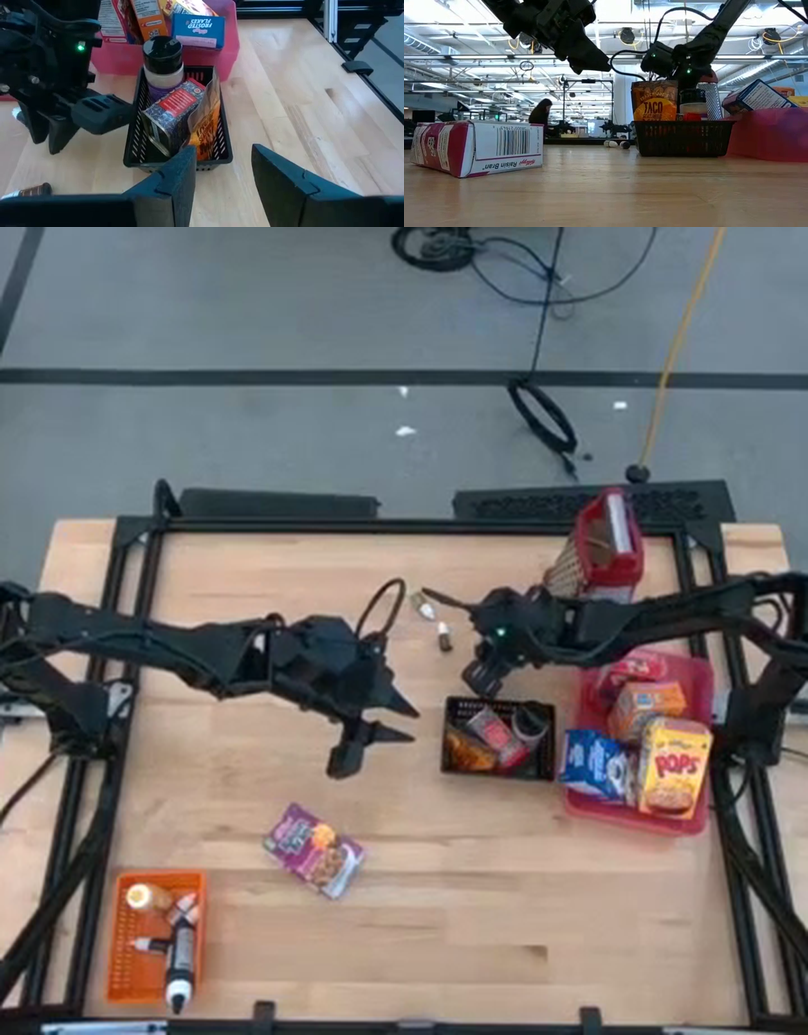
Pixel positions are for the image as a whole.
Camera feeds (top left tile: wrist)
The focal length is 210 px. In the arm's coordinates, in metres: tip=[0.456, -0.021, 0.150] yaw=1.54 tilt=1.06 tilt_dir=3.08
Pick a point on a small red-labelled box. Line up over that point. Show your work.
Small red-labelled box: at (179, 109)
Spot straight below the gripper: (205, 222)
Offset right in the image ≈ -0.034 m
Offset up in the image ≈ 0.100 m
Image right, in the arm's axes = (cos(yaw), sin(yaw)) = (cos(1.54), sin(1.54)) = (0.031, 1.000)
Image up, in the arm's axes = (-sin(yaw), cos(yaw)) = (-1.000, 0.031)
Move = offset right × image right + offset up × image up = -0.034 × (0.031, 1.000) + 0.100 × (-1.000, 0.031) = (-0.101, -0.031) m
Target = tip + move = (0.456, -0.021) + (-0.101, -0.031) = (0.355, -0.052) m
Length of the move = √((-0.101)² + (-0.031)²) = 0.106 m
Already lined up (within 0.02 m)? 0.106 ≥ 0.02, so no
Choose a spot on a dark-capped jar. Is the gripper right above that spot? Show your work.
Dark-capped jar: at (163, 62)
Spot straight below the gripper: (205, 222)
Offset right in the image ≈ -0.052 m
Offset up in the image ≈ 0.130 m
Image right, in the arm's axes = (cos(yaw), sin(yaw)) = (cos(1.54), sin(1.54)) = (0.031, 1.000)
Image up, in the arm's axes = (-sin(yaw), cos(yaw)) = (-1.000, 0.031)
Move = offset right × image right + offset up × image up = -0.052 × (0.031, 1.000) + 0.130 × (-1.000, 0.031) = (-0.132, -0.048) m
Target = tip + move = (0.456, -0.021) + (-0.132, -0.048) = (0.324, -0.069) m
Length of the move = √((-0.132)² + (-0.048)²) = 0.140 m
Lined up (within 0.02 m)? 0.140 ≥ 0.02, so no
